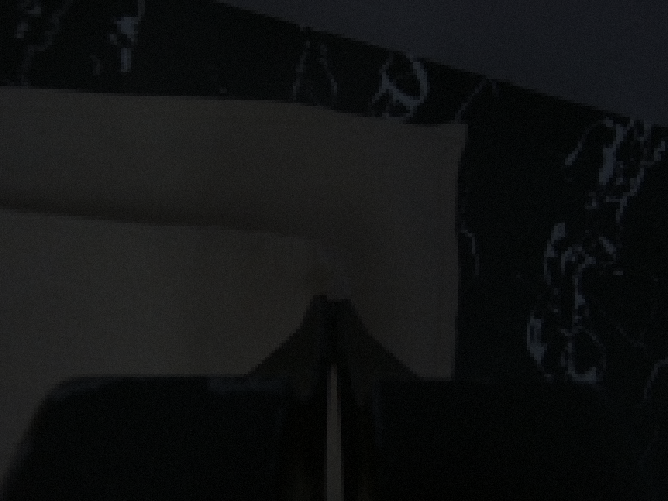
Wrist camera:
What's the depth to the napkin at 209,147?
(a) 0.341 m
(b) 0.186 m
(b)

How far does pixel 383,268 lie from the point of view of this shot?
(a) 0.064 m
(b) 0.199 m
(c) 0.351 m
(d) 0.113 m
(b)

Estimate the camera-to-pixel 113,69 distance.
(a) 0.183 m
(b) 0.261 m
(a)

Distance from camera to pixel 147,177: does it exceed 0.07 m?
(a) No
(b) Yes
(b)

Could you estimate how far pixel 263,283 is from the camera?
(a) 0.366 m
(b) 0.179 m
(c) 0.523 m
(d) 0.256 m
(b)

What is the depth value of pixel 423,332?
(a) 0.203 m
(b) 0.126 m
(a)

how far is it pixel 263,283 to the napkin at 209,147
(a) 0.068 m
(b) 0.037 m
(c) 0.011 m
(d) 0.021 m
(a)

